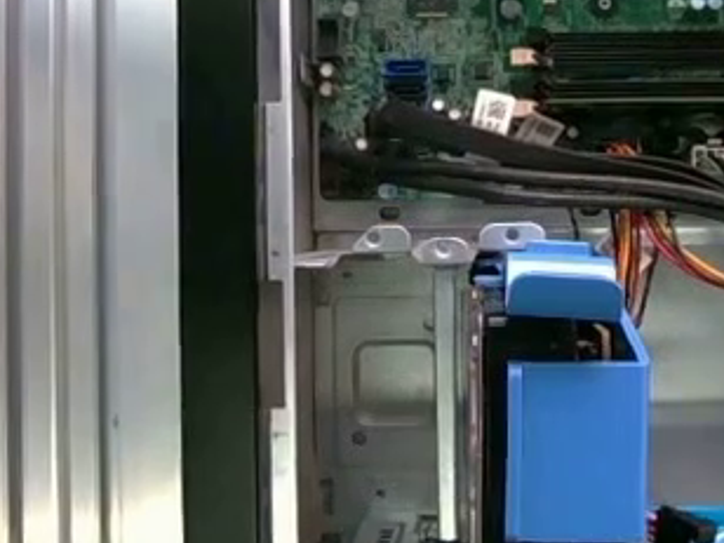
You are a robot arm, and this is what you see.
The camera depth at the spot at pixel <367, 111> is 0.370 m.
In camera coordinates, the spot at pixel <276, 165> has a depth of 0.237 m.
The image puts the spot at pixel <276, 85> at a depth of 0.235 m.
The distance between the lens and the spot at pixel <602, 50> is 0.360 m.
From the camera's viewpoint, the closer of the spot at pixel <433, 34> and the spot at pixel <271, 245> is the spot at pixel <271, 245>.
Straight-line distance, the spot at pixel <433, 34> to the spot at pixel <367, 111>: 0.044 m.
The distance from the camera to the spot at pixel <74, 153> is 0.419 m.
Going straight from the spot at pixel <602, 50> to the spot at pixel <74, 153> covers 0.230 m.
